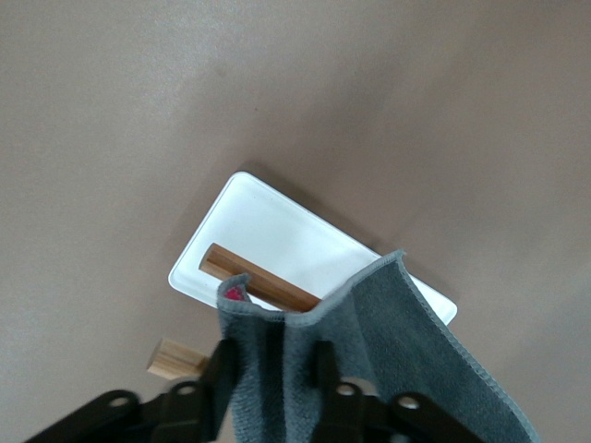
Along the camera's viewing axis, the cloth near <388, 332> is twenty centimetres out.
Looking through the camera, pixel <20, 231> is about twenty-five centimetres away.
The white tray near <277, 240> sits twenty-eight centimetres from the camera.
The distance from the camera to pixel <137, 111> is twenty-four centimetres.
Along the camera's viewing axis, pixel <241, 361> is fifteen centimetres out.
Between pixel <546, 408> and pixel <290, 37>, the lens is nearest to pixel <290, 37>.
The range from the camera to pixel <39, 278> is twenty-six centimetres.
